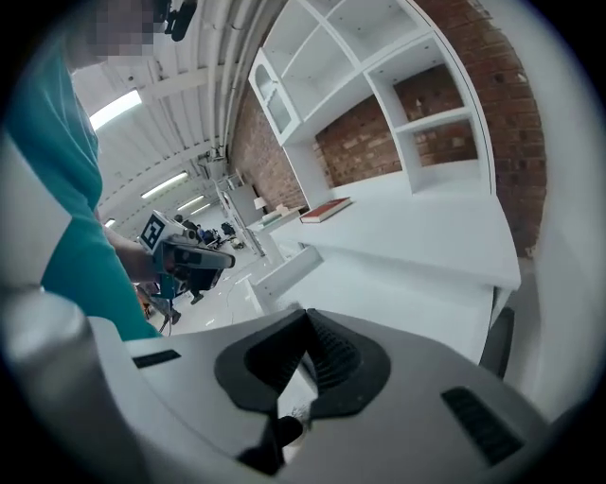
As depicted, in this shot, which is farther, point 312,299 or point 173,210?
point 173,210

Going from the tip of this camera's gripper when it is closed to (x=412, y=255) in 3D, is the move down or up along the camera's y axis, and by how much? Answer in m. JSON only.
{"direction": "up", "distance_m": 0.026}

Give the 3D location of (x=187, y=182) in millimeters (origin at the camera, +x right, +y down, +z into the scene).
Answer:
(-3845, -1883, 3705)

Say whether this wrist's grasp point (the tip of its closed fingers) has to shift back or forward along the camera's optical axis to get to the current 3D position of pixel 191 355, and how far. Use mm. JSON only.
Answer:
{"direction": "back", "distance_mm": 68}

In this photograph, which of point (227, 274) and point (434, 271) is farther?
point (227, 274)

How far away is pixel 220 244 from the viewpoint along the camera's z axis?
176.98 inches

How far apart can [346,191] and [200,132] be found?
3.170 meters

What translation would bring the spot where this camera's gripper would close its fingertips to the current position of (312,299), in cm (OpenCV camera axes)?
(3.0, 12.4, 30.8)

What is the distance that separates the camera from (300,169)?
97.1cm

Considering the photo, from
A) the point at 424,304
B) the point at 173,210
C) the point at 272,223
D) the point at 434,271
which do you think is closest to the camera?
the point at 434,271

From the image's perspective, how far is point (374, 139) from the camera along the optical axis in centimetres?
68.2

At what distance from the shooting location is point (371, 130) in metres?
0.663

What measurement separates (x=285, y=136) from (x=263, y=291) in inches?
35.07

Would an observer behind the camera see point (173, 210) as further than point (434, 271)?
Yes

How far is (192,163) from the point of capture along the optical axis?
2852mm

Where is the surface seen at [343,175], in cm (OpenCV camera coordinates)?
(28.8, -49.8, 101.7)

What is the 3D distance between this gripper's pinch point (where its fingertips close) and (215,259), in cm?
18.9

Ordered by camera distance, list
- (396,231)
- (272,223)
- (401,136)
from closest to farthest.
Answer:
1. (396,231)
2. (401,136)
3. (272,223)

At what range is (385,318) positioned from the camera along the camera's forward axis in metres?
0.260

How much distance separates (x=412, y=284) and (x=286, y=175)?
1707mm

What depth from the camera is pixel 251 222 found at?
107.18 inches

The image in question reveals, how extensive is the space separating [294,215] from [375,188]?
38.92 inches

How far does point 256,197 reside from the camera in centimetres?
275.8

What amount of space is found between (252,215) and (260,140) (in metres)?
1.439

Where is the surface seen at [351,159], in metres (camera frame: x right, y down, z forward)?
(0.317, -0.559, 0.881)

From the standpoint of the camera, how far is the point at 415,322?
8.50 inches

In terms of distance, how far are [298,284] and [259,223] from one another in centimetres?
117.8
